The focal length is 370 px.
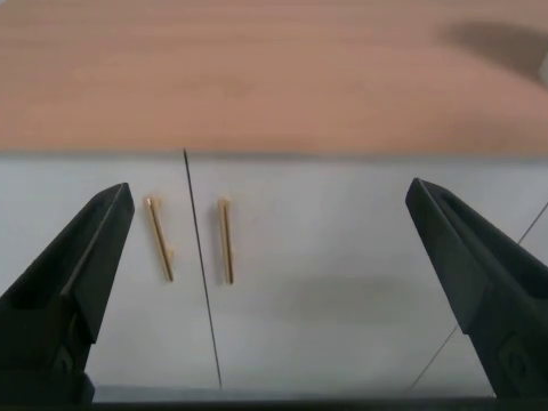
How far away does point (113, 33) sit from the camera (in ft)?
1.84

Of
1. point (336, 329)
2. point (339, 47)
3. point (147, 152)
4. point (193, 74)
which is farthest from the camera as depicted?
point (336, 329)

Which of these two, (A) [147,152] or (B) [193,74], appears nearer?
(A) [147,152]

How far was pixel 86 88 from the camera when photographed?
413mm

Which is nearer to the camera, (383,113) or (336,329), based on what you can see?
(383,113)

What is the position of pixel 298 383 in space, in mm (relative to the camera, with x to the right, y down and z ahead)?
(56, 411, 864)

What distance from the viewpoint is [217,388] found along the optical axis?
0.92 metres

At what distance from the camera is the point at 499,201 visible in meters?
0.43

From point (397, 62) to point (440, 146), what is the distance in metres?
0.20

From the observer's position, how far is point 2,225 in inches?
17.53

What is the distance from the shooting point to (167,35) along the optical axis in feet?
1.83

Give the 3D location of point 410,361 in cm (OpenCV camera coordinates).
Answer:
(26.9, 30.9, 75.5)

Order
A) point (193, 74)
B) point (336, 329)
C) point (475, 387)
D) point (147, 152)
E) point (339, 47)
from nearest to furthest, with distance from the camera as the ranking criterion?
point (147, 152) < point (193, 74) < point (339, 47) < point (336, 329) < point (475, 387)

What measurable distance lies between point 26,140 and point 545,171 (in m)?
0.52

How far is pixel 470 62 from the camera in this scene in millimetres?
523

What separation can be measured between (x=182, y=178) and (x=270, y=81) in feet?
0.52

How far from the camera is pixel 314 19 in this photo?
0.65 metres

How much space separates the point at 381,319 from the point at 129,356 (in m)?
0.51

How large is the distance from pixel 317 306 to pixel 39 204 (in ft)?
1.39

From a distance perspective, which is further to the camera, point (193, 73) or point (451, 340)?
point (451, 340)

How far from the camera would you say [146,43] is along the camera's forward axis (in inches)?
20.85

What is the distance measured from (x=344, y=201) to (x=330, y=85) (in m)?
0.14

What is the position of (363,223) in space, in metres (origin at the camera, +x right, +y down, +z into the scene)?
(0.105, 0.021, 0.453)
